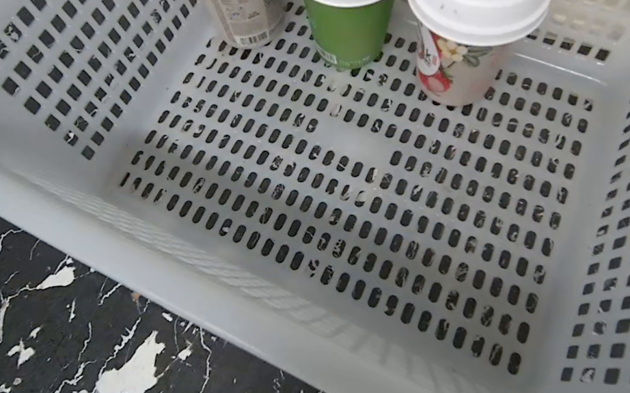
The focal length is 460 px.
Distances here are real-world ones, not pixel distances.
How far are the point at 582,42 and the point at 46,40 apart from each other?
306mm

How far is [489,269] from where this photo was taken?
0.25 m

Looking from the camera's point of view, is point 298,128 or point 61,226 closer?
point 61,226

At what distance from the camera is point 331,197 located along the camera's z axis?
27.3cm

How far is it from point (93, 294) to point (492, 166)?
0.805 ft

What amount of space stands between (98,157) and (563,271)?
0.28 m

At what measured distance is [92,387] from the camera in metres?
0.25

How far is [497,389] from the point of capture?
22.3 cm

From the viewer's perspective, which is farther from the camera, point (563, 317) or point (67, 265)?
point (67, 265)

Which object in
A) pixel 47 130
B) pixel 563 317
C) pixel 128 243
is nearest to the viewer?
pixel 128 243

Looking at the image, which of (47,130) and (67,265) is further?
(67,265)

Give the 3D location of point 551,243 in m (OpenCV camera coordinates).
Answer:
(0.131, 0.025, 0.253)

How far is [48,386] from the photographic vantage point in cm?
25.0

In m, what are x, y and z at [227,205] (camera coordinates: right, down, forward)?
(-0.053, 0.006, 0.277)

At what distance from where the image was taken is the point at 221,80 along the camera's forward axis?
1.032 ft

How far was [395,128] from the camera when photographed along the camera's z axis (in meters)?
0.29

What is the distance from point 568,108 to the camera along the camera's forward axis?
0.925 feet

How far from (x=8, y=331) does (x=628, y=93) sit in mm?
386

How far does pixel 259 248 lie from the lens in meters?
0.26

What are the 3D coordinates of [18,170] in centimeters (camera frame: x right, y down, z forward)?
(-14.1, -1.1, 22.0)

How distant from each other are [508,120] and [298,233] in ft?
0.47

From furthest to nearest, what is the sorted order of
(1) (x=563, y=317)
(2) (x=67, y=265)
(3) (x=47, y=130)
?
(2) (x=67, y=265)
(3) (x=47, y=130)
(1) (x=563, y=317)

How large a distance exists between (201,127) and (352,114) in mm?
99
